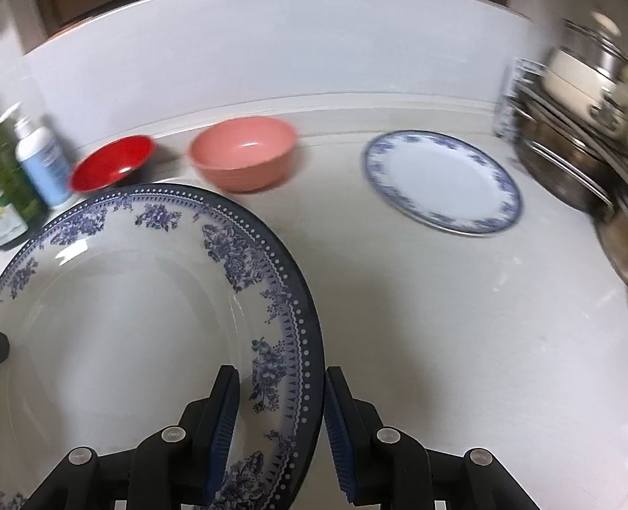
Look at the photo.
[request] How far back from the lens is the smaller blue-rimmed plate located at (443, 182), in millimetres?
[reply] 361mm.
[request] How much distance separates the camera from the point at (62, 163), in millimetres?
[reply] 315mm.
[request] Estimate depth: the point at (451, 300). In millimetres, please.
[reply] 252mm.
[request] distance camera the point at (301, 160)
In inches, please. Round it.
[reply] 15in.
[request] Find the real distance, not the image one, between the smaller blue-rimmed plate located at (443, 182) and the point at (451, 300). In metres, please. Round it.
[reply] 0.17m.
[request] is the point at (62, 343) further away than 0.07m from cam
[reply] Yes.
